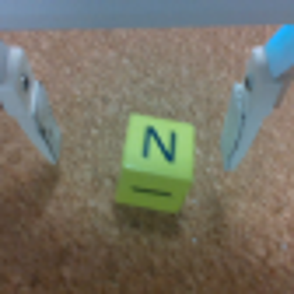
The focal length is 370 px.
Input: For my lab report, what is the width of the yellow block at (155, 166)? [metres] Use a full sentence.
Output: From the image, the width of the yellow block at (155, 166) is estimated at 0.030 metres.
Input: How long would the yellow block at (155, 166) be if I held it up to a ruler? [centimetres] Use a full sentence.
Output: At full length, the yellow block at (155, 166) measures close to 4.7 centimetres.
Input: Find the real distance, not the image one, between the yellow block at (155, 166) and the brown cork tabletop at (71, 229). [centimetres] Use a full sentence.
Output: The Euclidean distance from the yellow block at (155, 166) to the brown cork tabletop at (71, 229) measures 5.5 centimetres.
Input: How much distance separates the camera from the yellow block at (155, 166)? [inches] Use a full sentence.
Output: The yellow block at (155, 166) appears at a camera distance of 6.5 inches.
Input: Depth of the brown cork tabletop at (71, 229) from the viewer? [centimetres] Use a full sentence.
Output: The brown cork tabletop at (71, 229) sits 18.2 centimetres from the camera.
